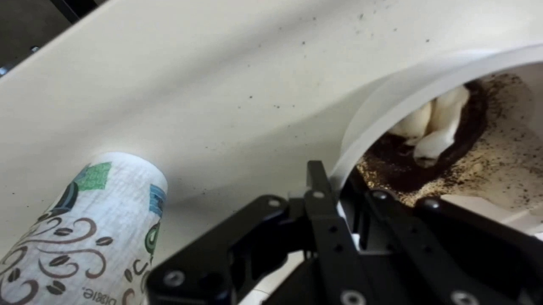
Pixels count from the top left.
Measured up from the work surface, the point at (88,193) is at 4.2 centimeters.
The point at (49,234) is 7.2 centimeters above the work surface.
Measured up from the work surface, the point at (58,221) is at 6.3 centimeters.
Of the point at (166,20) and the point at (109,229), the point at (109,229) is higher.
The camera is 16.0 centimeters above the work surface.
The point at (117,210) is 4.9 centimeters above the work surface.
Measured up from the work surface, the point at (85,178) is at 2.8 centimeters.
